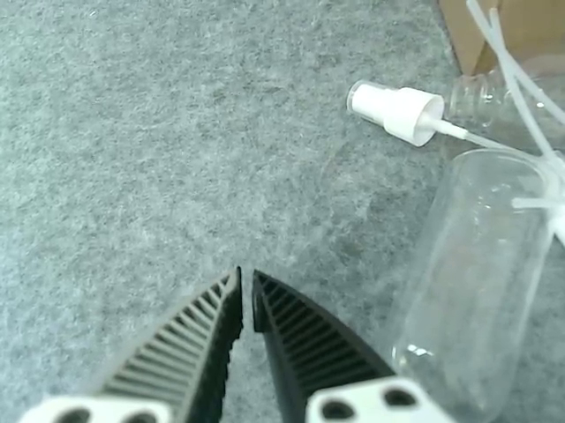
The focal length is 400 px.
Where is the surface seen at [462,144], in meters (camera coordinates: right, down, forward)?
(0.085, -0.032, 0.188)

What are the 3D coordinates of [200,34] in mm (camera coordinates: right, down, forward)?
(-51, -113, 252)

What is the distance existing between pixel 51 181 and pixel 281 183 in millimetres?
130

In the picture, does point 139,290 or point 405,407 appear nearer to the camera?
point 405,407

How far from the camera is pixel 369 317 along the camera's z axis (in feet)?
0.53

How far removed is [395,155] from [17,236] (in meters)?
0.20

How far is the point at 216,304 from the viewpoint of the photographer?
0.354 ft

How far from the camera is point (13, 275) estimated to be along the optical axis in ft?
0.66

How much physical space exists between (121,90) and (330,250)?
164 mm

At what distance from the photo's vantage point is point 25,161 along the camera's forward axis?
23.2 centimetres

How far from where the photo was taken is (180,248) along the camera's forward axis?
0.628 ft

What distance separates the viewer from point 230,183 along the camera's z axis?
0.20m

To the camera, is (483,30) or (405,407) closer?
(405,407)

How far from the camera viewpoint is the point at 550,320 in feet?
0.49

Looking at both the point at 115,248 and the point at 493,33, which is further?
the point at 115,248

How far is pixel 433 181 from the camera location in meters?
0.18

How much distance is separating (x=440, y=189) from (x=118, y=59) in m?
0.21

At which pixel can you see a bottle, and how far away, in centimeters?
[481, 282], 15.8 centimeters
